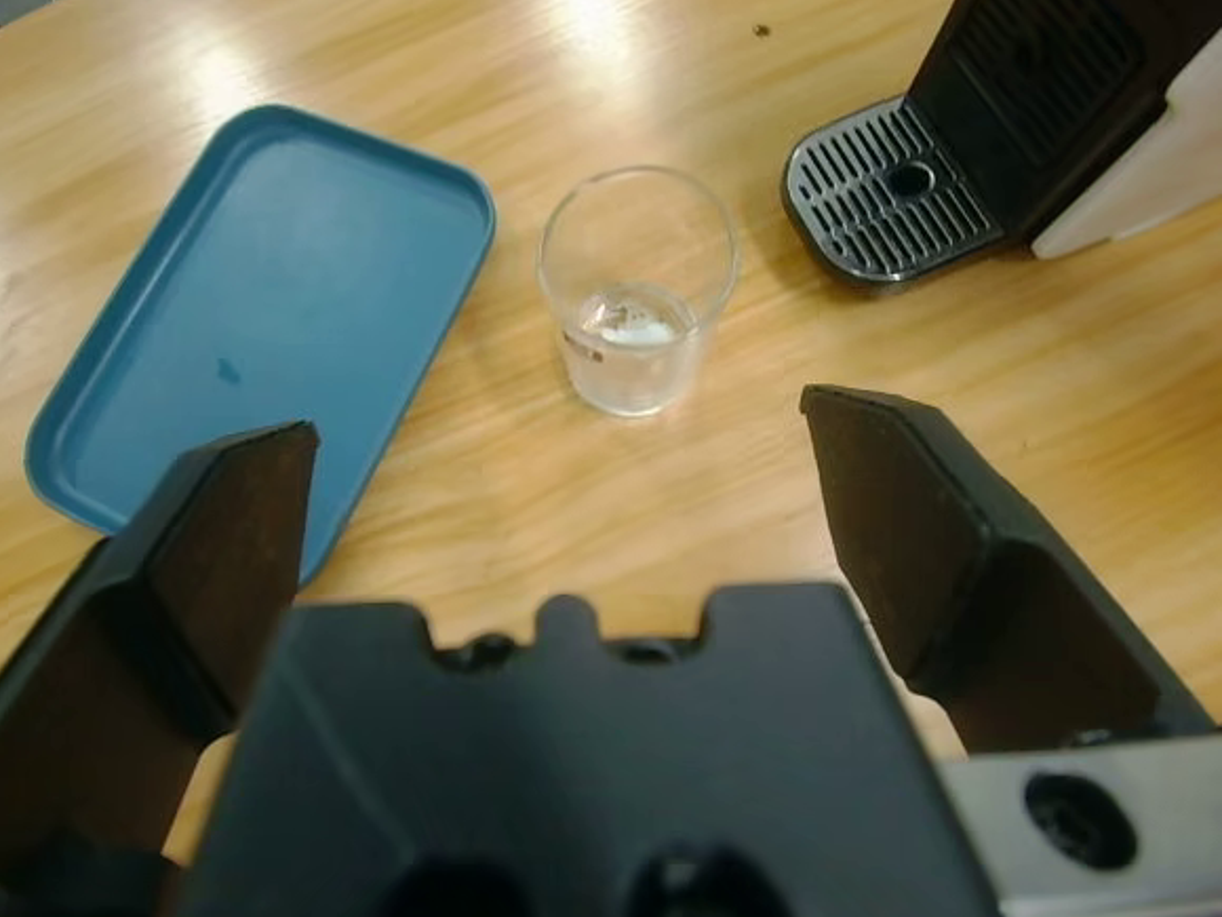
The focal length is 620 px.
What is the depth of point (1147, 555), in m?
0.259
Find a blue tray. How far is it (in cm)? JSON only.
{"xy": [298, 287], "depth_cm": 32.4}
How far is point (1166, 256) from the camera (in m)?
0.288
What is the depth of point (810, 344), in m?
0.294
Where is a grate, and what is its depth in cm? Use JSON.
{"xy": [877, 199], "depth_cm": 28.0}
